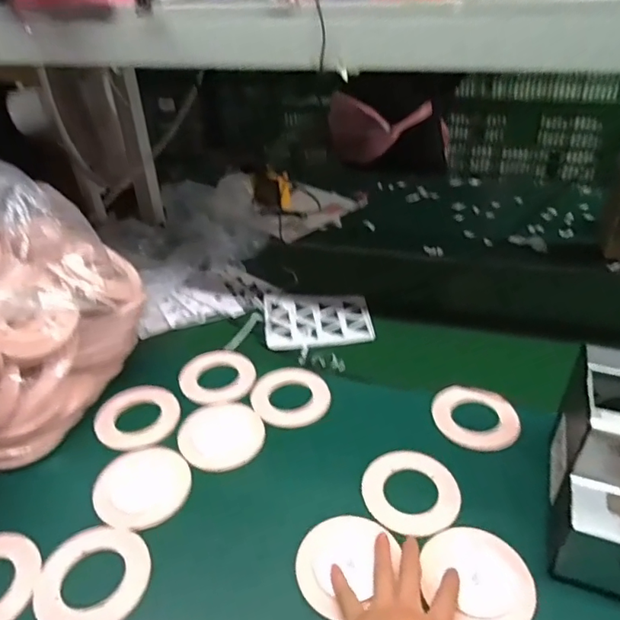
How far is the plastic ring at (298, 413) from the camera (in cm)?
68.1
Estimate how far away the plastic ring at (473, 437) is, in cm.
63.9
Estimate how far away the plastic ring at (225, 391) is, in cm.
71.1
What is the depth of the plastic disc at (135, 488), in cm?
56.9
